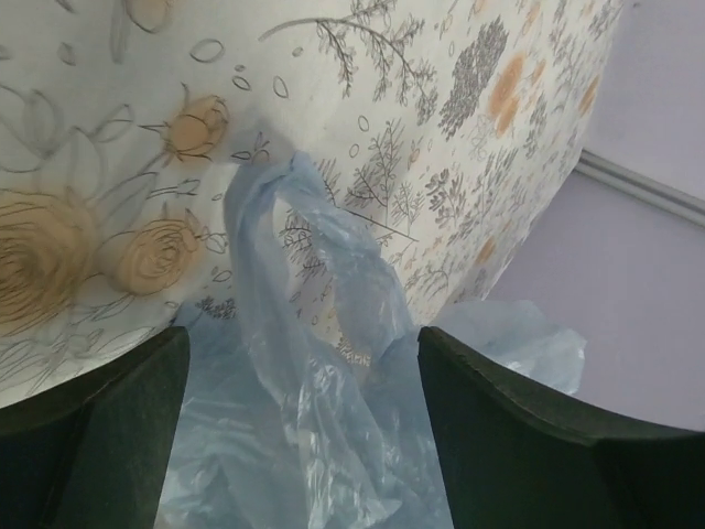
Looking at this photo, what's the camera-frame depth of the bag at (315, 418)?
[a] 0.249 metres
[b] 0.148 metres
[b]
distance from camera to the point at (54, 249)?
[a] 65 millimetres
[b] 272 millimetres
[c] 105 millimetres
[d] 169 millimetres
[c]
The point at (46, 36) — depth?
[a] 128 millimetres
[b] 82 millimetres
[b]
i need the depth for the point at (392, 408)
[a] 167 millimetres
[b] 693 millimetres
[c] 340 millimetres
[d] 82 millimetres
[a]
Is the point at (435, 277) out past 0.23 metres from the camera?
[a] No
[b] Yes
[b]
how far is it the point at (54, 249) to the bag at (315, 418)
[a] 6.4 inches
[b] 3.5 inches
[b]
